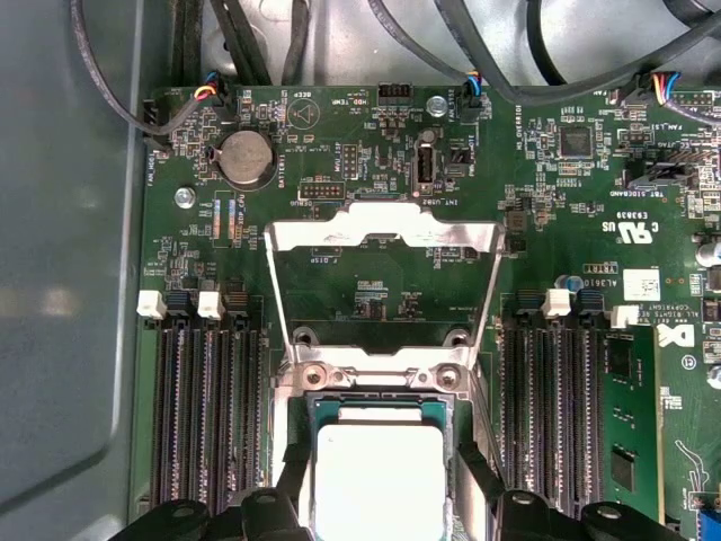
How far would I have to move to get from the spot at pixel (74, 126) to the spot at pixel (203, 373) in a straight line? (in mm) Tell me briefly.
=> approx 90 millimeters
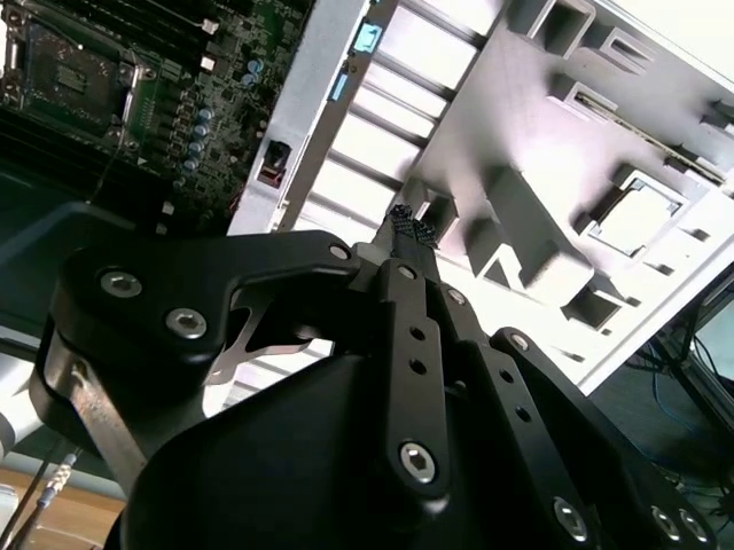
How far would I have to move to get from the spot at pixel (98, 297) to the spot at pixel (334, 407) in a straight line? (in mm) Tell me briefly.
=> approx 41 millimeters
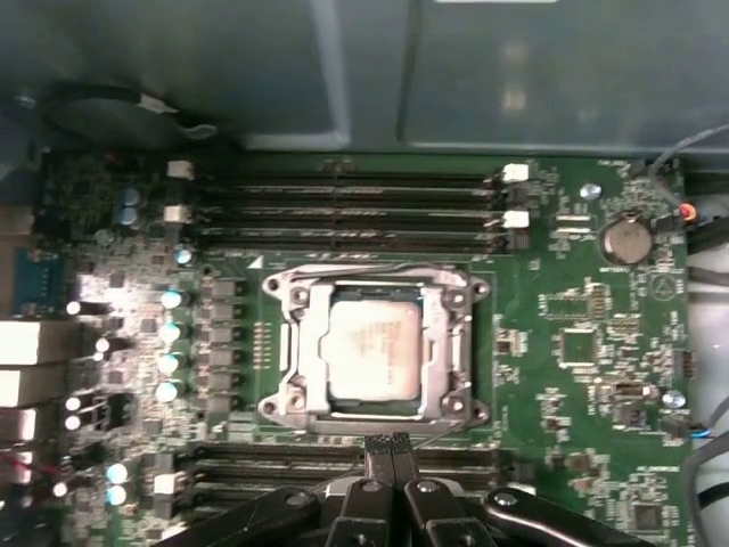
How far would I have to move to get from the spot at pixel (636, 171) to the spot at pixel (269, 310) in a straight line? (in mm) Tell me briefly.
=> approx 181 millimeters
